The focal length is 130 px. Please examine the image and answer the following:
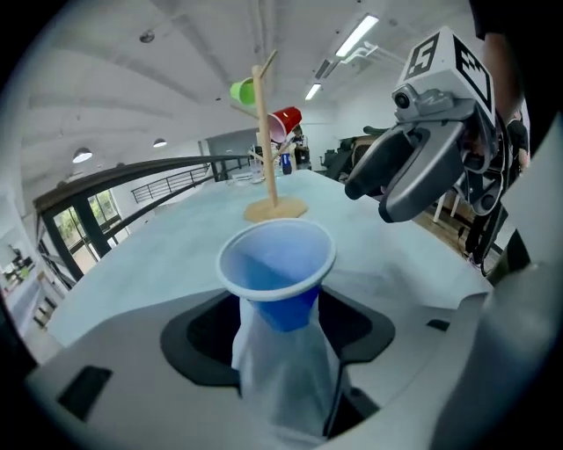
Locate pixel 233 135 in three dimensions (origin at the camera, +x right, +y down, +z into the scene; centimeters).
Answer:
(-192.3, -361.2, 479.4)

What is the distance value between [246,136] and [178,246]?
6.00m

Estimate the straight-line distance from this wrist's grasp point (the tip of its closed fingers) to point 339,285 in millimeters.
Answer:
58

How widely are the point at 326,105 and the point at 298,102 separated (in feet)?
3.96

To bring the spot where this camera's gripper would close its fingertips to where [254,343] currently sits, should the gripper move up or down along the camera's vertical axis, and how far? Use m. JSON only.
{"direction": "down", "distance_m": 0.043}

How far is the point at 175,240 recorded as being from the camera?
0.24m

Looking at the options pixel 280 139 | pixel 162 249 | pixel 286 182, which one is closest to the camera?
pixel 162 249

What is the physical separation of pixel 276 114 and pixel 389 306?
374 mm

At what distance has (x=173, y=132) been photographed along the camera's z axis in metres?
4.06

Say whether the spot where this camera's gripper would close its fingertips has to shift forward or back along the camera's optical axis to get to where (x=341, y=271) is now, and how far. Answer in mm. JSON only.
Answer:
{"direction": "forward", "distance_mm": 30}

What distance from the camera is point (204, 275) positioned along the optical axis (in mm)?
153

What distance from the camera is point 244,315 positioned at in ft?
0.35

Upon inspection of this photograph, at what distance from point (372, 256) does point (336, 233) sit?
2.69 inches

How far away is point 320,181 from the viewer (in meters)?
0.57

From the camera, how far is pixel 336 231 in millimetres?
211

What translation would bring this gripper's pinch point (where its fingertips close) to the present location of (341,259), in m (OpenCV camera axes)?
(0.070, -0.006, 0.045)

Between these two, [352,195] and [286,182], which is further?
[286,182]

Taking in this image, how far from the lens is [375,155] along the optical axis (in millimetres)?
136

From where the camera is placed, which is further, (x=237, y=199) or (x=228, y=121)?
(x=228, y=121)

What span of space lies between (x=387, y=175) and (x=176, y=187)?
7.18m

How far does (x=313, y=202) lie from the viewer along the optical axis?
34.1cm

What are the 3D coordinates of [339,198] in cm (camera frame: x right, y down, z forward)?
(16.8, -6.9, 35.5)

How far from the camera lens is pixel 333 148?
5223 mm

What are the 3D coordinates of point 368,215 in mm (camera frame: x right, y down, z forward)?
(185, -14, 249)

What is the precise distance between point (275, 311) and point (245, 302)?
0.06m

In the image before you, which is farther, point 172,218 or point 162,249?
point 172,218

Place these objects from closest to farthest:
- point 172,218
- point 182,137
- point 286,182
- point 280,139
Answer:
point 280,139 → point 172,218 → point 286,182 → point 182,137
